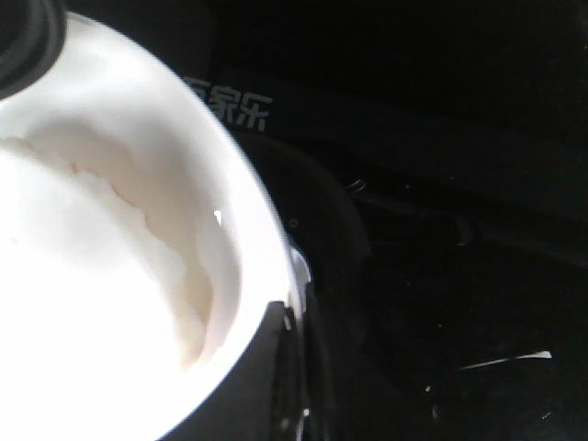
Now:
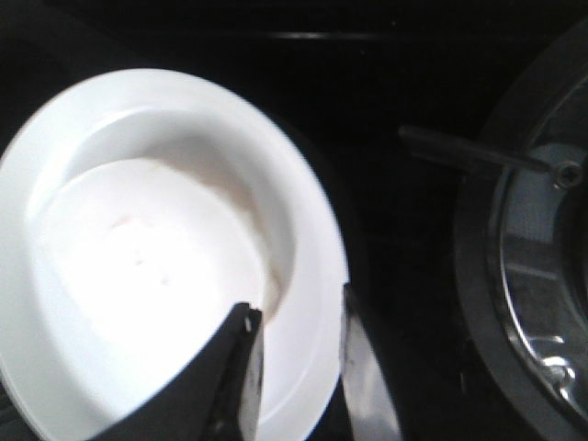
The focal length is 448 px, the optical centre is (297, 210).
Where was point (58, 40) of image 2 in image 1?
out of view
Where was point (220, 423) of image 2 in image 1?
on the gripper
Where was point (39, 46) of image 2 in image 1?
out of view
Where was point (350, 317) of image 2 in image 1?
on the gripper
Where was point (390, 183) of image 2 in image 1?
out of view
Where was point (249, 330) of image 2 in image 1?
on the gripper
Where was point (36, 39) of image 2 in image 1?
out of view
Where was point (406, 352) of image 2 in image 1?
on the gripper
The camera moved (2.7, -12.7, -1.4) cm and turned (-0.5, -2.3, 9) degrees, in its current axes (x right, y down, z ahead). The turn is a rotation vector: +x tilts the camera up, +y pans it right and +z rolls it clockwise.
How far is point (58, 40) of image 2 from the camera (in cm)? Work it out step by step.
Match in image 1: out of view, so can't triangulate
Estimated depth ≈ 23.1 cm
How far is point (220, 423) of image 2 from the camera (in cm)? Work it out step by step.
Match in image 1: it moves with the camera, so can't triangulate
Estimated depth ≈ 6.5 cm
